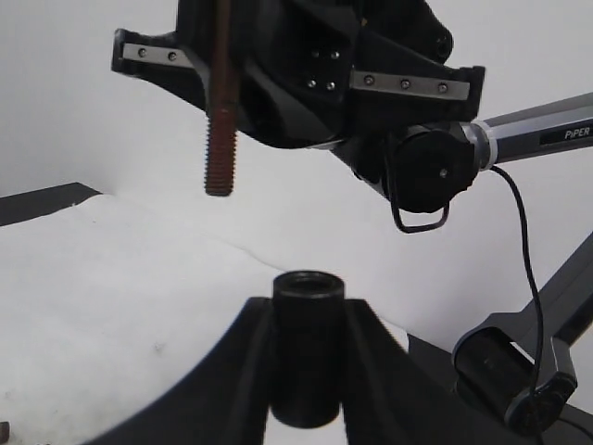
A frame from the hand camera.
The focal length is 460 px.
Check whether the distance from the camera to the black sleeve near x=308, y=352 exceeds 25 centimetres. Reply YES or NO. NO.
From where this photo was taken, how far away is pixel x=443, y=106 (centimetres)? Approximately 18.7 centimetres.
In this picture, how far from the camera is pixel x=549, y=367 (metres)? Approximately 0.430 metres.
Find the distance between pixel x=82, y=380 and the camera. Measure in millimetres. Approximately 435 millimetres.
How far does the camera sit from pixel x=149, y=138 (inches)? Approximately 32.1 inches.
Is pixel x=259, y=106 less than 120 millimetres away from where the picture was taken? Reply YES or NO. NO.
